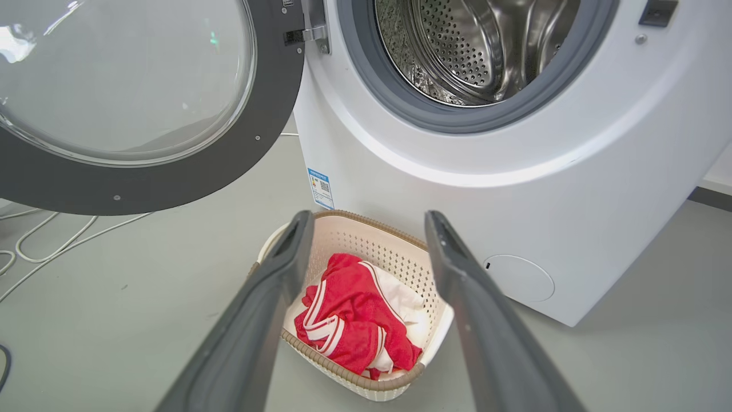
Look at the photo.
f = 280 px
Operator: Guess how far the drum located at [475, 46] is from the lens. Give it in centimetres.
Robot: 66.2 cm
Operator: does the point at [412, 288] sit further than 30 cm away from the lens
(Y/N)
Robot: Y
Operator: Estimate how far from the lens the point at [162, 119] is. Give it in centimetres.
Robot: 39.1 cm
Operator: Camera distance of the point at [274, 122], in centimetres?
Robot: 48.1 cm
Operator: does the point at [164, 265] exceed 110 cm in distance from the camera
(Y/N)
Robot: N
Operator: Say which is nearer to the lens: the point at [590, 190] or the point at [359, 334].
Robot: the point at [590, 190]
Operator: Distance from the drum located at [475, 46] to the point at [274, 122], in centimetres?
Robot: 51.4 cm
